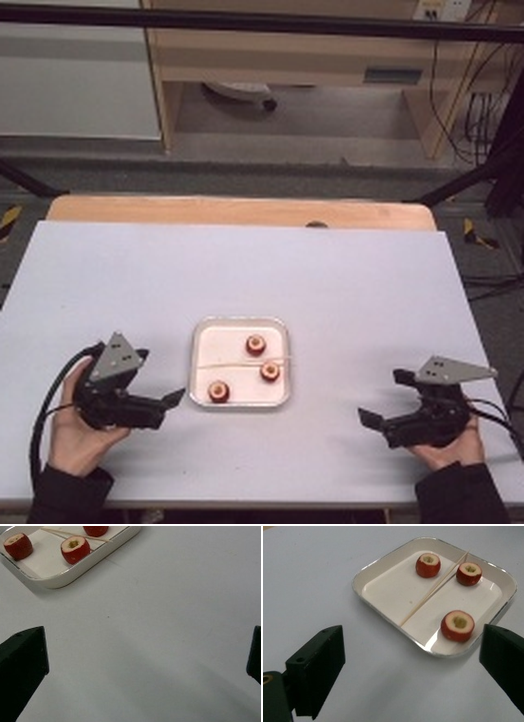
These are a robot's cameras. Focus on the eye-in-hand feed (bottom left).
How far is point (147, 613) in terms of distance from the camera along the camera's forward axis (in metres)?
0.161

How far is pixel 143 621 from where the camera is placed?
0.157 metres

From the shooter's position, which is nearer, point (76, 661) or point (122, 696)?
point (122, 696)

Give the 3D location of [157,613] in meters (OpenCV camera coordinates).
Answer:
(0.020, -0.008, 0.159)

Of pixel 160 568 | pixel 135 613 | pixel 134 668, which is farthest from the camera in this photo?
pixel 160 568

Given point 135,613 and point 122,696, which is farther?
point 135,613

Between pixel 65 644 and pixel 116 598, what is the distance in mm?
56

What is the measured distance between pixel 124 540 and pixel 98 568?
0.143 feet

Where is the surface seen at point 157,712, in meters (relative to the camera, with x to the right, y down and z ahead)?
(0.015, 0.049, 0.118)

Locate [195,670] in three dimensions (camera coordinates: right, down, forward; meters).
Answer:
(0.040, 0.028, 0.128)

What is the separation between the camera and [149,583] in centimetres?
18.0

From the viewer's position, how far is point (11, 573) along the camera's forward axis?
0.233 meters

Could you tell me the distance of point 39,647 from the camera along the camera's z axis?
0.081 meters

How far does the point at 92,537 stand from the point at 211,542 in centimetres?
13.0

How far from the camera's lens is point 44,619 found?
178 millimetres

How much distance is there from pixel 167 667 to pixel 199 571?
94 millimetres

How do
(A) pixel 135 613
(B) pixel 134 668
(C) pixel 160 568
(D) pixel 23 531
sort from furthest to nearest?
(D) pixel 23 531 → (C) pixel 160 568 → (A) pixel 135 613 → (B) pixel 134 668

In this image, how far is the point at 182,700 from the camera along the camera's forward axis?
0.390 ft

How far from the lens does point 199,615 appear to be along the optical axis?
5.97 inches

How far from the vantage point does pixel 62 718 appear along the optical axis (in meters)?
0.125

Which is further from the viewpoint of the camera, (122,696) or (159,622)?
(159,622)

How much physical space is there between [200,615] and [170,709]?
0.227 feet

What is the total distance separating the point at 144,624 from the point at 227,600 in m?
0.064
